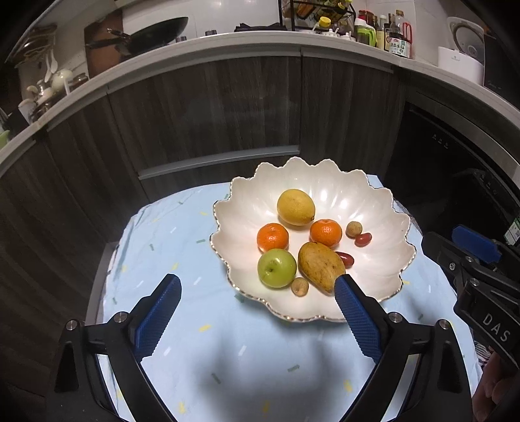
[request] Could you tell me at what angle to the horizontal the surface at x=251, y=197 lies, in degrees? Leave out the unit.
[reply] 51
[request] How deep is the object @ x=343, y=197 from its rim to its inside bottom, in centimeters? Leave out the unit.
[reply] 6
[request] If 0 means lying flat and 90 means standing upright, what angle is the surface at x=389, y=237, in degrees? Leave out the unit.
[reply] 60
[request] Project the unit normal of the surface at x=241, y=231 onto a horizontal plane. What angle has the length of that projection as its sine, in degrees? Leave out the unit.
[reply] 46
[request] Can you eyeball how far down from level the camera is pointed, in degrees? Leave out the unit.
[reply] 43
